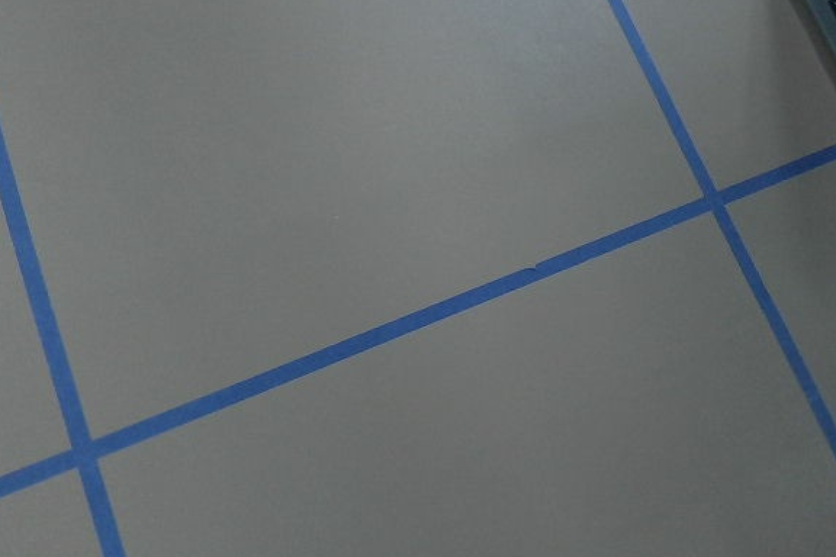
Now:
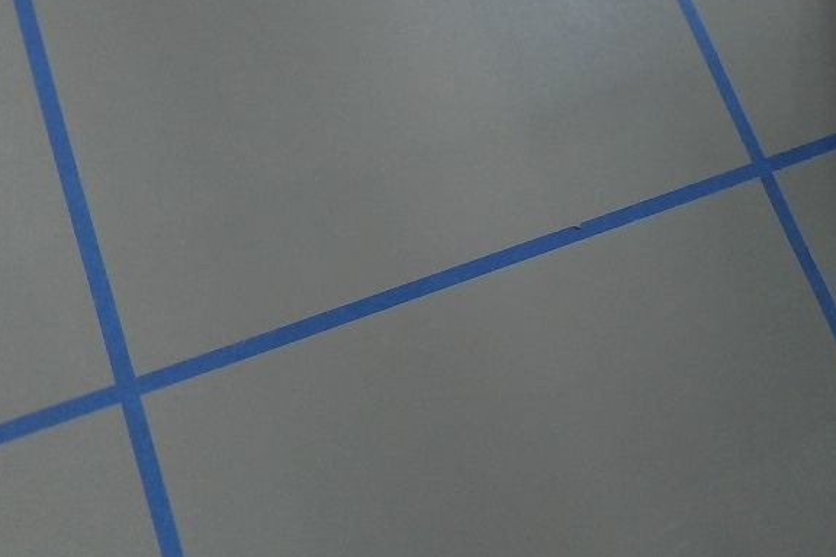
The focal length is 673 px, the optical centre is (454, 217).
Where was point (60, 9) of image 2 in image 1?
[48, 235]
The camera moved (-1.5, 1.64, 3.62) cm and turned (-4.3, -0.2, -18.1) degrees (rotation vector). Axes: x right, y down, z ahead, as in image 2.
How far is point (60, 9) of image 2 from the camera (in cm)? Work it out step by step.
Same point in image 1: (48, 235)
Lens distortion: small
Without the rotation = (48, 235) rotated by (4.3, 0.2, 18.1) degrees = (70, 58)
Disparity in y = 58 - 9 = 49 px
Pixels from centre = 58 - 217 = -159 px
Depth = (focal length * move down - pixels from centre * move ahead) / disparity = (673 * 1.64 - (-159) * 3.62) / 49 = (1103.72 - (-575.58)) / 49 = 1679.3 / 49 = 34.3 cm
